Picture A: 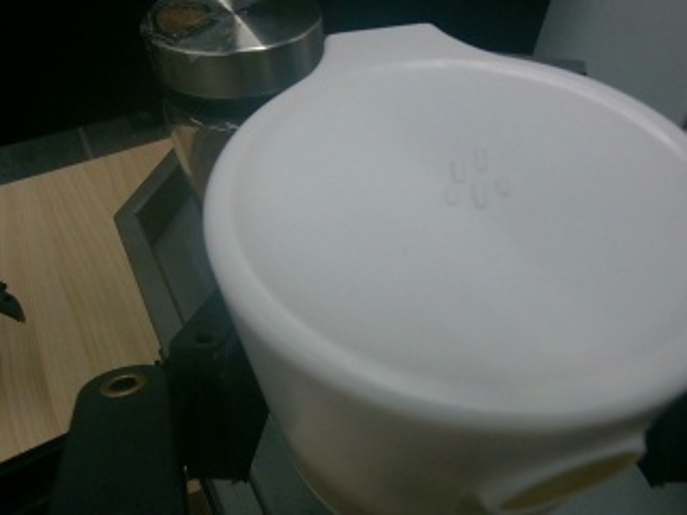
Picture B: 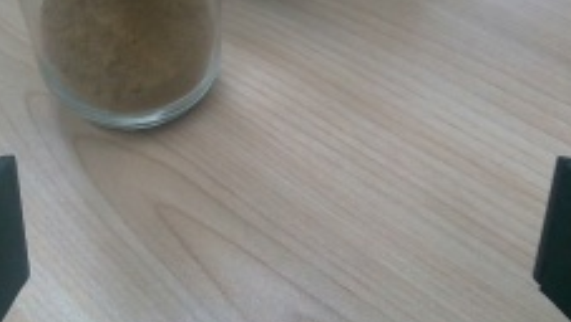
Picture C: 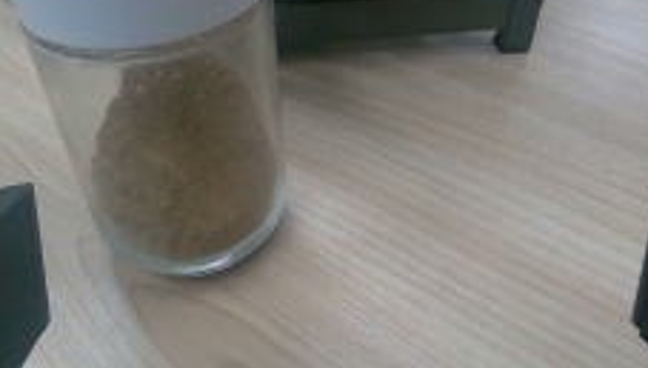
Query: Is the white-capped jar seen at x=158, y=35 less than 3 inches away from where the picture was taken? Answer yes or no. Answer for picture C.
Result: no
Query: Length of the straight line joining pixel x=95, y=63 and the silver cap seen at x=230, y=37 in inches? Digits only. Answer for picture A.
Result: 62.9
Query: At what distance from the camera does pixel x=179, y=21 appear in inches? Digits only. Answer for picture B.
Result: 6.1
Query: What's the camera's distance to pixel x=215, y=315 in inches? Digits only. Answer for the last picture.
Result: 7.1
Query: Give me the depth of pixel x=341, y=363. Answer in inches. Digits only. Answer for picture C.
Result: 6.6
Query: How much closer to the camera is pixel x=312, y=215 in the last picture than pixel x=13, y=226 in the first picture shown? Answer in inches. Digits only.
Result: 8.7
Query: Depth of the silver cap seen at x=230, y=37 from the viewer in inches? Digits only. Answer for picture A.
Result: 5.3
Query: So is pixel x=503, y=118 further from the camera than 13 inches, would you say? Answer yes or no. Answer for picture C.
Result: no
